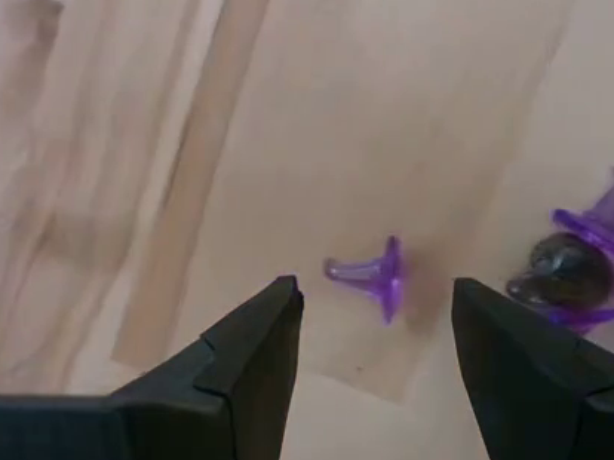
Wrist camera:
1. For someone facing the camera, would it be right to tell them the dark trinket at [570, 263] is on their left compared to the single purple trinket at [365, 269]? Answer in JSON.
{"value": "yes"}
2. If the single purple trinket at [365, 269] were stacked directly on top of the dark trinket at [570, 263], which way would the single purple trinket at [365, 269] have to shift sideways in the image: left or right? Answer in JSON.
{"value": "right"}
